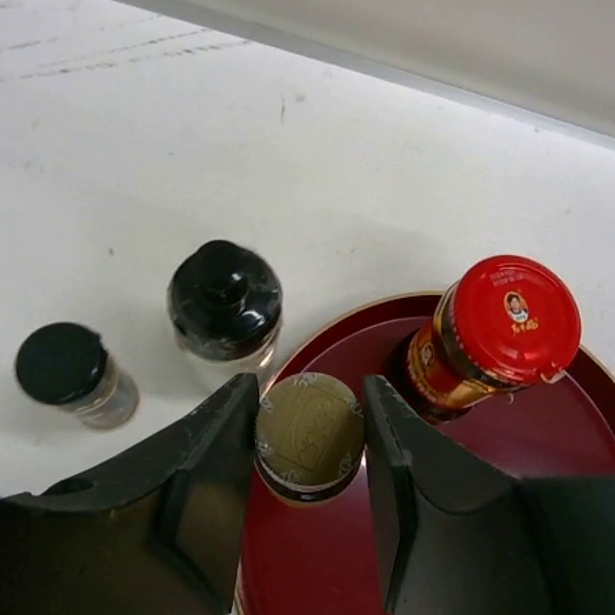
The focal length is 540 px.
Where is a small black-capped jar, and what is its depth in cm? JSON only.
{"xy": [65, 368], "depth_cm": 25.2}
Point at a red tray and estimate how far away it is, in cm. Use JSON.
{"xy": [306, 595], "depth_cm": 33.0}
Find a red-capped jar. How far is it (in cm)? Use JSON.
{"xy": [503, 333], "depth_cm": 25.5}
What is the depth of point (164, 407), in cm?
35.5
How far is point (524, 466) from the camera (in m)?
0.376
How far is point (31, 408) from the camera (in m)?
0.342
